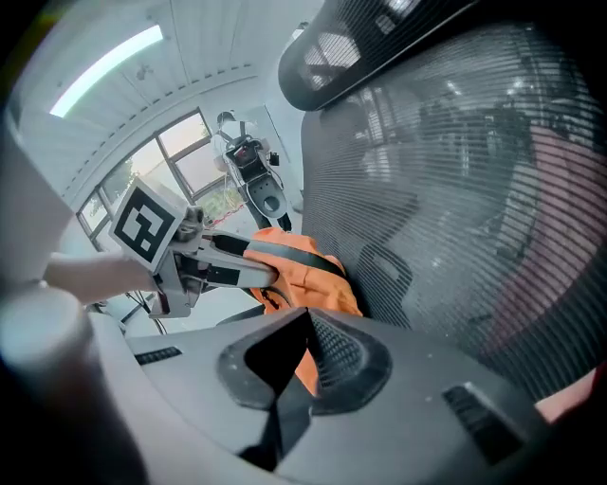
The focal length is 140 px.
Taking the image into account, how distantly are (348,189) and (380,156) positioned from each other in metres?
0.07

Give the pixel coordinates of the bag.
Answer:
(308, 261)

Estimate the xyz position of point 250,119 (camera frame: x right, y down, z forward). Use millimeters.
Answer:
(-866, -1840, 1762)

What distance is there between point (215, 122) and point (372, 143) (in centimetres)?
314.1

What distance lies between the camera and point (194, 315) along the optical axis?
5.833 ft

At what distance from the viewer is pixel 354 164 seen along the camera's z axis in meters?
0.19

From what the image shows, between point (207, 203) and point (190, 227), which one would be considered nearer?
point (190, 227)

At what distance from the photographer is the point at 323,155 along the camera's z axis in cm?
25.5

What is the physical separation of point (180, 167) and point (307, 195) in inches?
123.21

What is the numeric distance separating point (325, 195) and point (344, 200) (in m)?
0.06

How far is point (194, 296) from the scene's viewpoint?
141 mm

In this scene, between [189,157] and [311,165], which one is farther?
[189,157]

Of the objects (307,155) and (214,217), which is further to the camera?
(214,217)

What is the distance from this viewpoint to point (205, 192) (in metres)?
2.40

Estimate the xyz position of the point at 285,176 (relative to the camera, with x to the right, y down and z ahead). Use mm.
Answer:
(-371, -1056, 2334)

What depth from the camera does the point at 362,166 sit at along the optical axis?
17.7cm

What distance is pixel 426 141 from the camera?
0.09 m

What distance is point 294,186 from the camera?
97.29 inches
